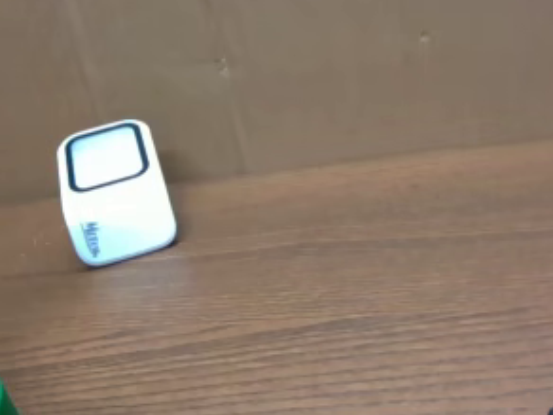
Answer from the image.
So how much further back is pixel (410,101) than pixel (107,402), then?
(A) 69.2 cm
(B) 21.7 cm
(C) 12.1 cm
(D) 38.7 cm
Answer: (B)
Is pixel (21,36) in excess of 100 cm from the lens?
(A) No
(B) Yes
Answer: (A)
Find the distance between pixel (0,107) and the camera.
(A) 20.2 cm
(B) 36.7 cm
(C) 66.9 cm
(D) 11.1 cm
Answer: (C)
distance from camera to pixel (529,237)?
(A) 10.3 cm
(B) 21.6 cm
(C) 5.0 cm
(D) 45.0 cm
Answer: (D)
